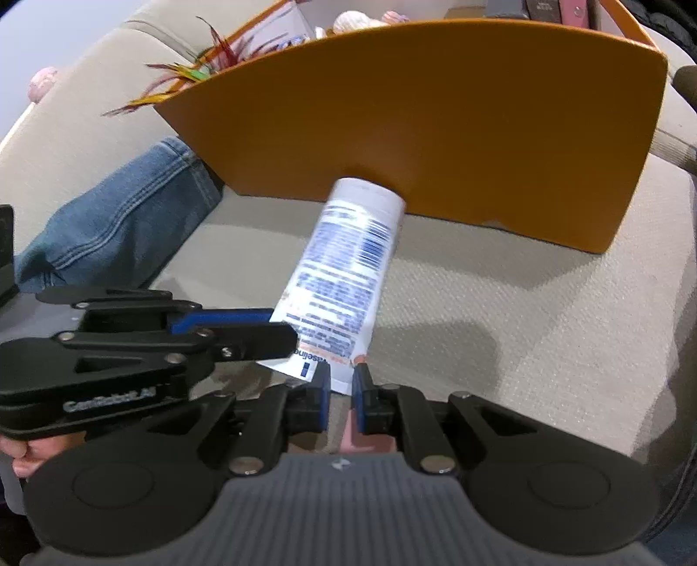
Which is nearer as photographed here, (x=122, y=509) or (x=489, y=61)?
(x=122, y=509)

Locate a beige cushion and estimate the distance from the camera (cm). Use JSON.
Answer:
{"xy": [523, 331], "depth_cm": 13.6}

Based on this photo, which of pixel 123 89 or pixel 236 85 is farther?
pixel 123 89

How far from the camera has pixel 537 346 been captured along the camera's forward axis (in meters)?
0.130

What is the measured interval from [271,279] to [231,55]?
0.629ft

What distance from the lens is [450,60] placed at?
86 millimetres

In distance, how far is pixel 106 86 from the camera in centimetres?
28.6

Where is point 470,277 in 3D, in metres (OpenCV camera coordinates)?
(0.065, -0.008, 0.159)

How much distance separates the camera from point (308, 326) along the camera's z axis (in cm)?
16.2

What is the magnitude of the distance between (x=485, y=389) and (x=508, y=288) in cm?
5.0

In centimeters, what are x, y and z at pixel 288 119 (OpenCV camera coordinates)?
(-2.9, -9.2, 15.6)

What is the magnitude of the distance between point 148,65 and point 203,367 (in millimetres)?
442

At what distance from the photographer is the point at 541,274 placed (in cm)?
14.2

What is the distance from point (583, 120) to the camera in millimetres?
77

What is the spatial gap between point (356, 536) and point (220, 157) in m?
0.251

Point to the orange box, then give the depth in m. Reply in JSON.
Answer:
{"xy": [434, 130], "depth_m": 0.122}

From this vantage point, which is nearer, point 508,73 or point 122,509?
point 122,509

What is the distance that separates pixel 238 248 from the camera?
0.247 metres

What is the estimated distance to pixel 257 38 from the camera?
0.748 ft
